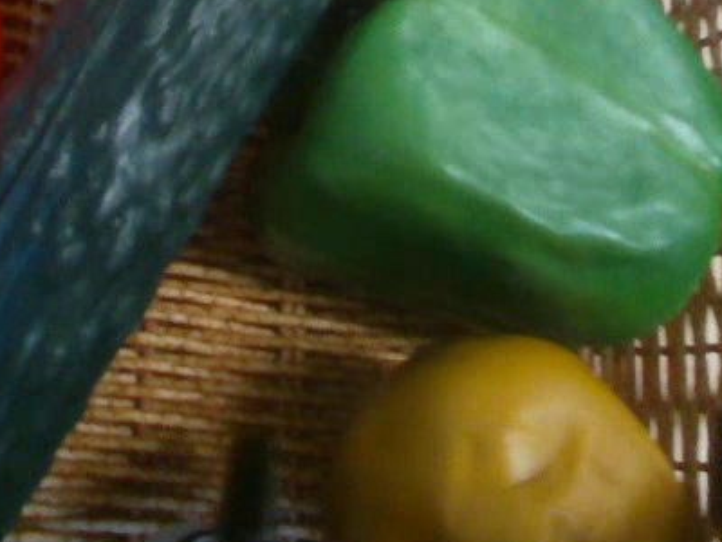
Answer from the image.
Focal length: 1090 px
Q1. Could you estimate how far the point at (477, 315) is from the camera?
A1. Approx. 20.4 centimetres.

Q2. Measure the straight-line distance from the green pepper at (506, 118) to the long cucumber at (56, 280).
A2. Approx. 7.6 centimetres.

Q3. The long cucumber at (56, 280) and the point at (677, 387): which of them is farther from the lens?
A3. The point at (677, 387).

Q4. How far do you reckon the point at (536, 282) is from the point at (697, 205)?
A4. Approx. 3.0 centimetres.

